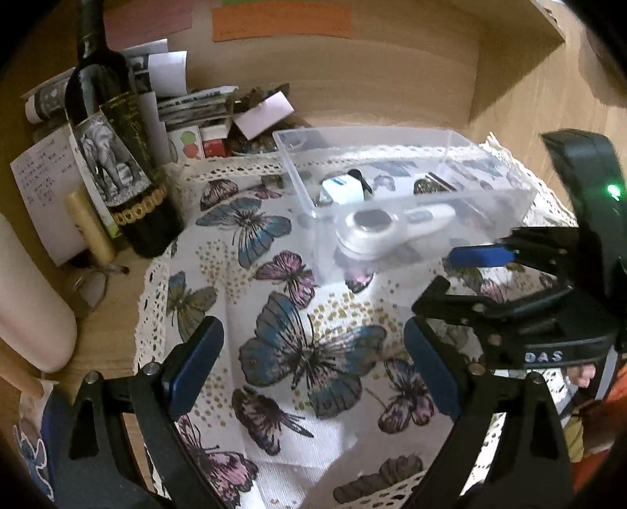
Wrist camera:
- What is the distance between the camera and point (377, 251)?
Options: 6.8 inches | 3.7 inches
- 6.8 inches
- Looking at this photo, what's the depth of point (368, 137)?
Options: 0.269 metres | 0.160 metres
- 0.269 metres
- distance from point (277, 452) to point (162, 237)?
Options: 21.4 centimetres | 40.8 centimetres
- 21.4 centimetres
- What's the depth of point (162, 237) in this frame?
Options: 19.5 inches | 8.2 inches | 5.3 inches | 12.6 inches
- 8.2 inches
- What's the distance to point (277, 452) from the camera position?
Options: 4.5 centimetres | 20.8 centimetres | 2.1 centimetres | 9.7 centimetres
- 9.7 centimetres
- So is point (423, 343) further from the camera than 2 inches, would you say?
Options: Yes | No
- Yes
